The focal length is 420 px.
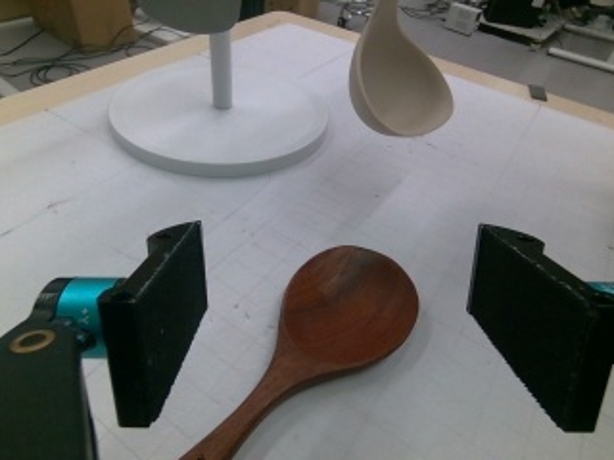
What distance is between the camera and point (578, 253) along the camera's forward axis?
321mm

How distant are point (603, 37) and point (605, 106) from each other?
126.1 centimetres

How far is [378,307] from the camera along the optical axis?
0.814 feet

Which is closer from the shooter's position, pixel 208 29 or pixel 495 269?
pixel 495 269

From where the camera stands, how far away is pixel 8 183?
30.5 centimetres

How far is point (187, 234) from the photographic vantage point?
91 mm

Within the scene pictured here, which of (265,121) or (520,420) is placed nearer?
(520,420)

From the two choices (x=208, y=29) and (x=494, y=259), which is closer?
(x=494, y=259)

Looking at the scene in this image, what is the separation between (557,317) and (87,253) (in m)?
0.266

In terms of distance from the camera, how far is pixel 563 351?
2.95 inches

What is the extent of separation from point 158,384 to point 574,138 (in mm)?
521

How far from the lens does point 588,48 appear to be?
291.3 centimetres

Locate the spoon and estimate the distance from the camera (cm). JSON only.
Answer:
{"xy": [348, 307], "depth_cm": 24.7}

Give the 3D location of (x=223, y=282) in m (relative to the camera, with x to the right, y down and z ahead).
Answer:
(-0.052, 0.033, 0.260)

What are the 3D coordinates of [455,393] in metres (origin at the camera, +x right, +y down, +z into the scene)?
(0.080, 0.088, 0.225)

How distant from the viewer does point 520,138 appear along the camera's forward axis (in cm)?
44.8

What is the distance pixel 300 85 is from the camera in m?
0.455

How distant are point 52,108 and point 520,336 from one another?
0.438 meters
